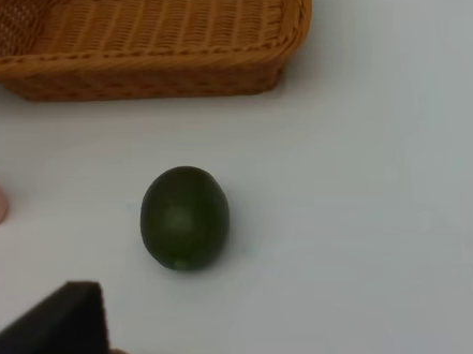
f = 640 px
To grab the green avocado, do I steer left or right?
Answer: Left for the green avocado.
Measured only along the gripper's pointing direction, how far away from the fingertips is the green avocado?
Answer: 26.1 cm along the approach axis.
